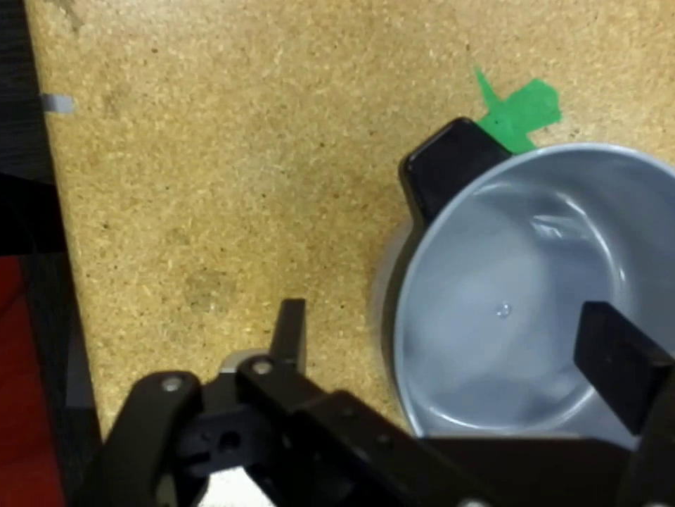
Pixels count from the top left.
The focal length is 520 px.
I'd like the distance from the camera to the spot at (266, 98).
a: 0.097 meters
b: 0.212 meters
c: 0.465 meters
d: 0.044 meters
b
Tell me the distance from the viewpoint to the spot at (404, 439).
a: 0.086 meters
b: 0.012 meters
c: 0.023 meters
d: 0.044 meters
a
Which is the more faraway one, the spot at (47, 386) or the tan wooden tabletop located at (216, 197)?
a: the spot at (47, 386)
b: the tan wooden tabletop located at (216, 197)
a
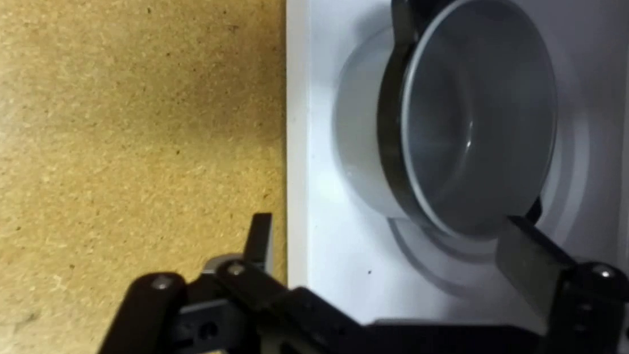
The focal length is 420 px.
I'd like the distance from the camera to the pale floor located at (339, 278).
a: 0.436 meters
b: 0.271 meters
c: 0.168 meters
b
Tell me the distance from the viewpoint to the spot at (93, 94).
a: 0.600 meters
b: 0.377 meters
c: 0.237 meters
c
Which is the more faraway one, the spot at (278, 207) or the spot at (337, 54)?
a: the spot at (278, 207)
b: the spot at (337, 54)
a
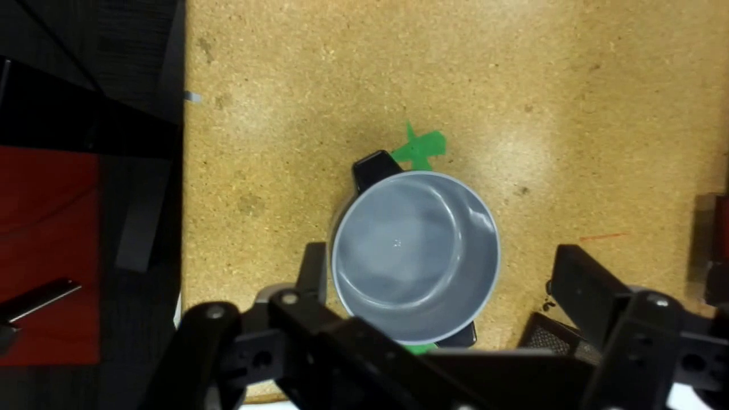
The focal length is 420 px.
I'd like the distance from the camera to the pot located at (410, 257).
a: 0.230 meters
b: 0.365 meters
c: 0.580 meters
b
Tell me the distance from the viewpoint to the spot at (373, 265).
a: 0.359 meters
b: 0.675 meters
a
Which is the more faraway one, the spot at (269, 102) or the spot at (685, 39)?
a: the spot at (685, 39)
b: the spot at (269, 102)
a
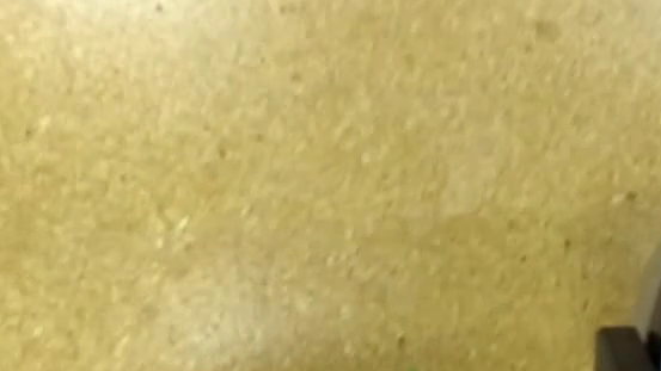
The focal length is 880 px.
I'd like the distance from the camera to the desk located at (92, 241).
a: 0.124 meters
b: 0.057 meters
c: 0.270 meters
d: 0.026 meters
c
Tell me the distance from the viewpoint to the spot at (550, 183).
a: 0.173 meters
b: 0.454 meters
c: 0.280 meters
d: 0.106 meters
c
